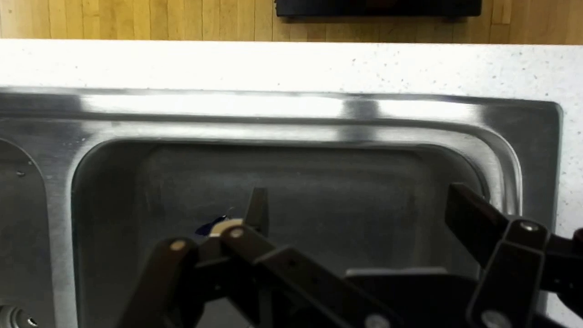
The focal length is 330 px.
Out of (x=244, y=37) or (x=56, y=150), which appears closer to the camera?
(x=56, y=150)

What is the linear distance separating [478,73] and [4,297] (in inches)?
24.71

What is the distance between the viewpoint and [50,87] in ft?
0.924

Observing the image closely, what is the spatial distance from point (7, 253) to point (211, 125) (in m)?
0.387

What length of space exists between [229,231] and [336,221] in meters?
0.306

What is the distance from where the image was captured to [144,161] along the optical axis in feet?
1.274

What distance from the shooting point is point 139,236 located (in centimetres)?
40.7

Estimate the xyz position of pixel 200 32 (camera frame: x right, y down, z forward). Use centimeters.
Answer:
(-31.2, -42.4, 110.3)

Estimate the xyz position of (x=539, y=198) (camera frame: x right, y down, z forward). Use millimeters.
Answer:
(194, 30, 264)

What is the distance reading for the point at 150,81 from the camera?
0.905 feet

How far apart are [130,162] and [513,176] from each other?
369 mm

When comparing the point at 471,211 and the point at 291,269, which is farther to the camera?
the point at 471,211

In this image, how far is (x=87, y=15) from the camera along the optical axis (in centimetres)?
111.6

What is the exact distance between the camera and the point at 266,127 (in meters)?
0.276

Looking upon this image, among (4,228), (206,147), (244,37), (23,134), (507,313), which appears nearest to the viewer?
(507,313)

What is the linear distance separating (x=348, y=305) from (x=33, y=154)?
0.326m

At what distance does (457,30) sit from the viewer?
3.458 feet

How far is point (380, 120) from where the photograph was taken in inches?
10.46

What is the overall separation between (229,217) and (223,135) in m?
0.163

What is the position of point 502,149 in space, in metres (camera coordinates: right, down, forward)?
(0.164, -0.009, 0.262)

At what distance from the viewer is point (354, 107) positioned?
26.4 centimetres

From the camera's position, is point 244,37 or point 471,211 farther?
point 244,37

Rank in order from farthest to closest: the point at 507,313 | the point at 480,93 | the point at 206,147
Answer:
the point at 206,147, the point at 480,93, the point at 507,313
